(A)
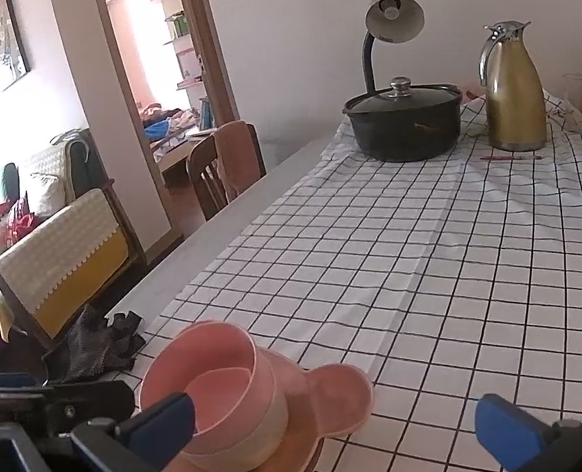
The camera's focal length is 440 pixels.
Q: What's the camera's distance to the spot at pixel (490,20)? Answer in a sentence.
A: The distance from the camera to the spot at pixel (490,20) is 1.1 metres.
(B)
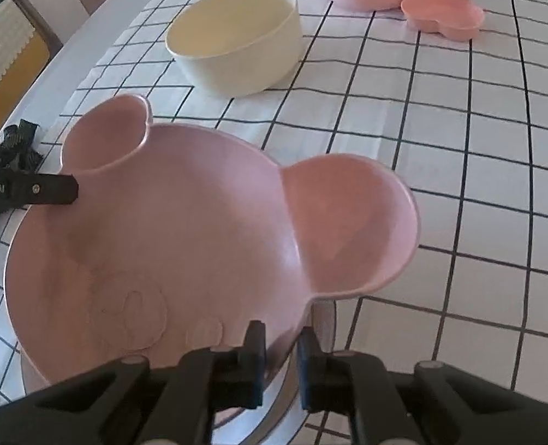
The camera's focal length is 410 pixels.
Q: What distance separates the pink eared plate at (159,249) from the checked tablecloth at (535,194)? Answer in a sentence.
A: The segment joining the pink eared plate at (159,249) and the checked tablecloth at (535,194) has a length of 0.2 metres.
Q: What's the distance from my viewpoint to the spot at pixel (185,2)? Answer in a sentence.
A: The spot at pixel (185,2) is at a depth of 0.5 metres.
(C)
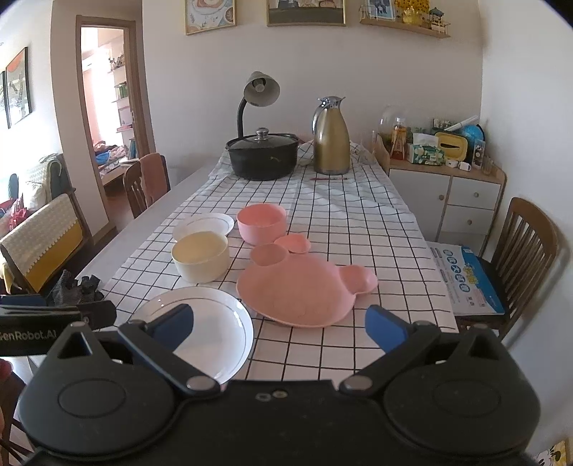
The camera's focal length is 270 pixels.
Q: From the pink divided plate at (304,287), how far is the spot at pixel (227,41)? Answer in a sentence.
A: The pink divided plate at (304,287) and the spot at pixel (227,41) are 1.3 metres apart.
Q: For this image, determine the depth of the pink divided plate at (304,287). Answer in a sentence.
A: The pink divided plate at (304,287) has a depth from the camera of 0.5 metres.
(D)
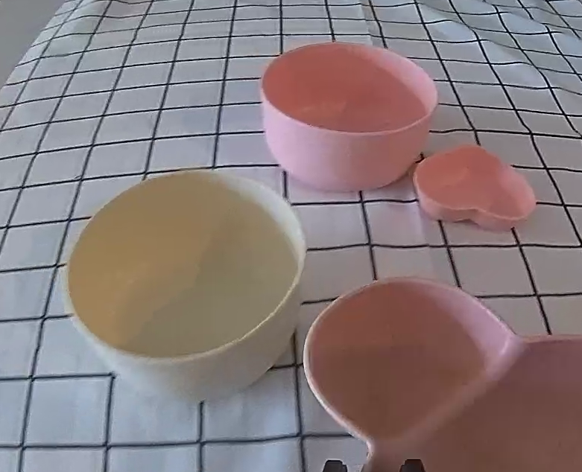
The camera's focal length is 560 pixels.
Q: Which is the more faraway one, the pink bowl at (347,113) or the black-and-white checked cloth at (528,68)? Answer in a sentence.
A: From the camera's viewpoint, the farther of the pink bowl at (347,113) and the black-and-white checked cloth at (528,68) is the black-and-white checked cloth.
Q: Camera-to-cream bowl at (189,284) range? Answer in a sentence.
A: The range from the camera to the cream bowl at (189,284) is 0.3 metres.
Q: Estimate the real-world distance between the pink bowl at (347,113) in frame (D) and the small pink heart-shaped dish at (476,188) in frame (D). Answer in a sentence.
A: The pink bowl at (347,113) in frame (D) and the small pink heart-shaped dish at (476,188) in frame (D) sit about 0.1 metres from each other.
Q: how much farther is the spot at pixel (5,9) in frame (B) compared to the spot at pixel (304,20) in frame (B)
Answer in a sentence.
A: With the spot at pixel (304,20) in frame (B) set to zero depth, the spot at pixel (5,9) in frame (B) sits at 1.0 metres.
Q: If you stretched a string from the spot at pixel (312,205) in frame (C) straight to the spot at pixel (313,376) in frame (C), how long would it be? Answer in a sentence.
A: The direct distance between the spot at pixel (312,205) in frame (C) and the spot at pixel (313,376) in frame (C) works out to 0.5 metres.
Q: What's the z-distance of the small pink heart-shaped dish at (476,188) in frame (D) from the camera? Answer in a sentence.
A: In camera coordinates, the small pink heart-shaped dish at (476,188) in frame (D) has a depth of 0.3 metres.
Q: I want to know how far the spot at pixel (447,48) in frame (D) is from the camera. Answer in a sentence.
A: Looking through the camera, the spot at pixel (447,48) in frame (D) is about 0.5 metres away.
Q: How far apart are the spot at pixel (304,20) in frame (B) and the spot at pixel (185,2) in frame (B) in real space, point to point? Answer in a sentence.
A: The straight-line distance between the spot at pixel (304,20) in frame (B) and the spot at pixel (185,2) in frame (B) is 0.2 metres.
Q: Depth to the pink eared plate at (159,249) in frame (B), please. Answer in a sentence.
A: The camera is separated from the pink eared plate at (159,249) in frame (B) by 0.2 metres.
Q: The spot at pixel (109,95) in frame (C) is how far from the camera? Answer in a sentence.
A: The distance between the lens and the spot at pixel (109,95) in frame (C) is 2.6 metres.
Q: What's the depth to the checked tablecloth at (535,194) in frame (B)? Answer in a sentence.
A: Seen from the camera, the checked tablecloth at (535,194) in frame (B) lies at a depth of 0.2 metres.
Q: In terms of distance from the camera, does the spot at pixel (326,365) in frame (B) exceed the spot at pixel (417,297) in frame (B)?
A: No.
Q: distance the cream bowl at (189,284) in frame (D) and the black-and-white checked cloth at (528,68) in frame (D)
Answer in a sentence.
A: Taking depth into account, the cream bowl at (189,284) in frame (D) and the black-and-white checked cloth at (528,68) in frame (D) are 0.4 metres apart.
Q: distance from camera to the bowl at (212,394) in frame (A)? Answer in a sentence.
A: Looking through the camera, the bowl at (212,394) in frame (A) is about 0.3 metres away.
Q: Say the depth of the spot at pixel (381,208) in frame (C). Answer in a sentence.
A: From where the picture was taken, the spot at pixel (381,208) in frame (C) is about 0.7 metres away.
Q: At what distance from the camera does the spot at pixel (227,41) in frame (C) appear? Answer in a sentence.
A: Measured from the camera, the spot at pixel (227,41) in frame (C) is 1.1 metres away.
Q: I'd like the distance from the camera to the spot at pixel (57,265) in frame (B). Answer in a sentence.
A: The spot at pixel (57,265) in frame (B) appears at a camera distance of 0.2 metres.
